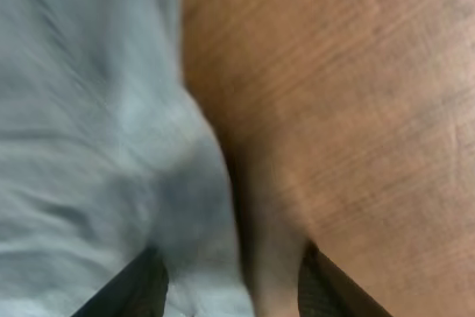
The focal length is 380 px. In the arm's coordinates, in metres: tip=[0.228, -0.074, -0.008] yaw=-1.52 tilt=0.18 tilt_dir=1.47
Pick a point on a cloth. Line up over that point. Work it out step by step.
Cloth: pixel (43, 164)
Where the gripper would land: (230, 265)
Error right in the image ≈ -0.045 m
Error up in the image ≈ 0.026 m
Image right, in the arm's axes = (cos(yaw), sin(yaw)) = (cos(-1.52), sin(-1.52)) = (0.051, -0.999)
Image up, in the arm's axes = (-sin(yaw), cos(yaw)) = (0.999, 0.051)
Move = error right · image right + error up · image up = -0.045 · (0.051, -0.999) + 0.026 · (0.999, 0.051) = (0.024, 0.046) m
New position = tip + move = (0.228, -0.074) + (0.024, 0.046) = (0.252, -0.028) m
Length of the move = √(0.024² + 0.046²) = 0.052 m
Lined up to begin with (within 0.02 m)? 0.052 ≥ 0.02, so no
